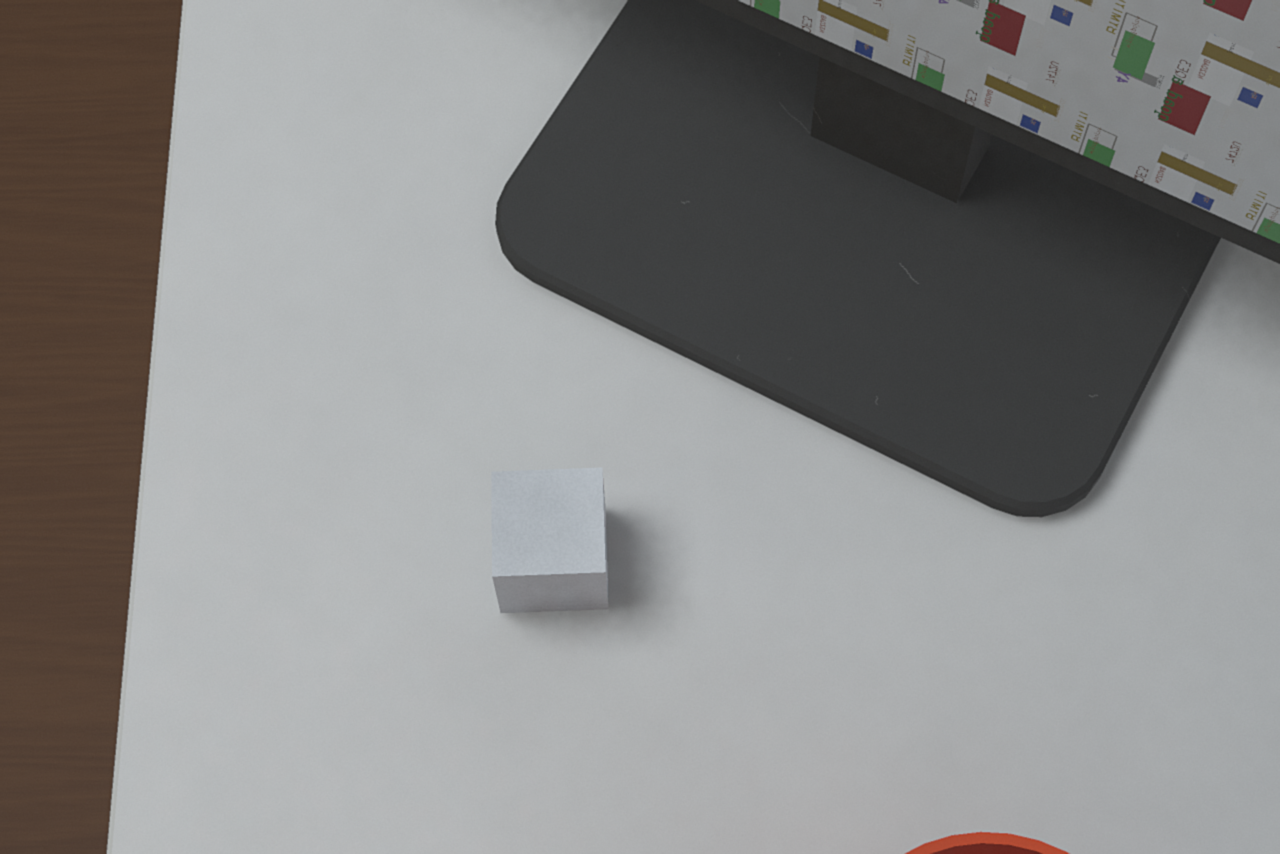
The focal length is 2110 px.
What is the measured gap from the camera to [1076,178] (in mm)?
709

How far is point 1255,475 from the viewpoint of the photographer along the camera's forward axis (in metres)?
0.675

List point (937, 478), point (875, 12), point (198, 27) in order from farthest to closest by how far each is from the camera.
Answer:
point (198, 27) → point (937, 478) → point (875, 12)

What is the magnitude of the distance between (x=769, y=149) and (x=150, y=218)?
1.093 metres

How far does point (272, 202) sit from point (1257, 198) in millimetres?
325

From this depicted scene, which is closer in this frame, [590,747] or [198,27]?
[590,747]

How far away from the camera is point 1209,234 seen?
69.9 centimetres

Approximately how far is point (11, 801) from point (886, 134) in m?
1.050

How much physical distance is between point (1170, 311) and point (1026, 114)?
0.103m

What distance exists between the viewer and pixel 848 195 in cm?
70.7

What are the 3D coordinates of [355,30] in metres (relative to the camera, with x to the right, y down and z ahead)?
(-0.101, -0.141, 0.749)

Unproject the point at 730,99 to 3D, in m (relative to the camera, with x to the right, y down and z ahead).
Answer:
(0.031, -0.112, 0.723)

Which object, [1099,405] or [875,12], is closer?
[875,12]

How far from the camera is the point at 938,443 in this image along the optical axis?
2.198ft

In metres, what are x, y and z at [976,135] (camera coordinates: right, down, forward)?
(0.107, -0.093, 0.673)

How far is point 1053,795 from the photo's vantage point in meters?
0.634

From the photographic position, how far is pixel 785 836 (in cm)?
63.0

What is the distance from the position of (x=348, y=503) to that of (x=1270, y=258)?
29.4 centimetres

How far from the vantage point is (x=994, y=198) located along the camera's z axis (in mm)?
706

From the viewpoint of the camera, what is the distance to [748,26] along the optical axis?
2.412 feet

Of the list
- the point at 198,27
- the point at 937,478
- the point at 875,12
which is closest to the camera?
the point at 875,12

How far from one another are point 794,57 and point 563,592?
0.213 m
